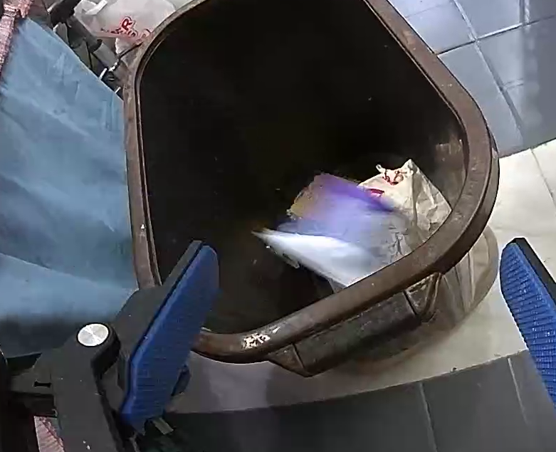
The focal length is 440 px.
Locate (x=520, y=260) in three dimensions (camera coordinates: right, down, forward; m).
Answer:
(0.059, 0.011, 0.097)

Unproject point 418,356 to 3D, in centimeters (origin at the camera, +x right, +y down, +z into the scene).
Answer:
(21.5, 21.8, 66.0)

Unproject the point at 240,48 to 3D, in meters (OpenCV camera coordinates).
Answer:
(-0.040, -0.167, 0.394)

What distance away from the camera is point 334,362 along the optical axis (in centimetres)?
20.2

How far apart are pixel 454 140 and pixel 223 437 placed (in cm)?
72.9

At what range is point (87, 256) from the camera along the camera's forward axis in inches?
12.66

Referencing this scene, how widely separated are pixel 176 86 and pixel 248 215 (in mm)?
167

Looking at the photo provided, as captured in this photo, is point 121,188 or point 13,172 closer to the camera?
point 13,172

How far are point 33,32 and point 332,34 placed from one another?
0.36 metres

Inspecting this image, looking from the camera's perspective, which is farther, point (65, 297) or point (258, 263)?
point (258, 263)

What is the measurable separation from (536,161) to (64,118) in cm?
72.0

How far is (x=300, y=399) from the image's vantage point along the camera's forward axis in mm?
727

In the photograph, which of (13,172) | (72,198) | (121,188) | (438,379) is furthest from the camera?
(438,379)

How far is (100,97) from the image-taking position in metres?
0.52

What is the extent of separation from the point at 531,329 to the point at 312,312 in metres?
0.12

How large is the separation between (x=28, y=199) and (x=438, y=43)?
0.87m

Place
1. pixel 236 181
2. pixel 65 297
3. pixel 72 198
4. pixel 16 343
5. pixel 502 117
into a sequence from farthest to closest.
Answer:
1. pixel 502 117
2. pixel 236 181
3. pixel 72 198
4. pixel 65 297
5. pixel 16 343

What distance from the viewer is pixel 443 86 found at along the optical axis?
0.21m

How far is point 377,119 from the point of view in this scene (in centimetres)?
49.4

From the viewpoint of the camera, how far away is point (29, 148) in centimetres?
32.3

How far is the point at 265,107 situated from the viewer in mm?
462

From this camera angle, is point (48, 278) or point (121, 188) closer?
point (48, 278)

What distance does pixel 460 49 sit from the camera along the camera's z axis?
82.4 centimetres
